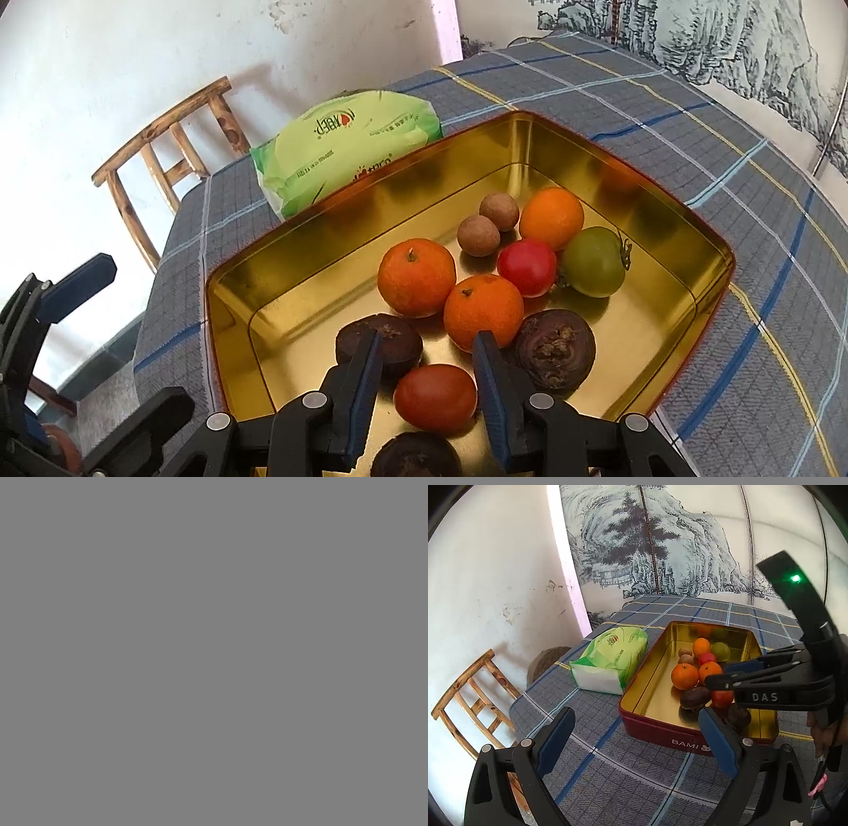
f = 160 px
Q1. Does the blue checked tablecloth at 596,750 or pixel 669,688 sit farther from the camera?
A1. pixel 669,688

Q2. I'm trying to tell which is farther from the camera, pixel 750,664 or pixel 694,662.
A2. pixel 694,662

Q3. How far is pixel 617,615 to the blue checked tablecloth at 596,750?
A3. 46.0 cm

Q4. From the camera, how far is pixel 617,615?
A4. 54.4 cm

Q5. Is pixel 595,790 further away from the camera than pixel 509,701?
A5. no

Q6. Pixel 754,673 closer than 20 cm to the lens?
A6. yes

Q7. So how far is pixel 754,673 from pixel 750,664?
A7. 6.0 cm

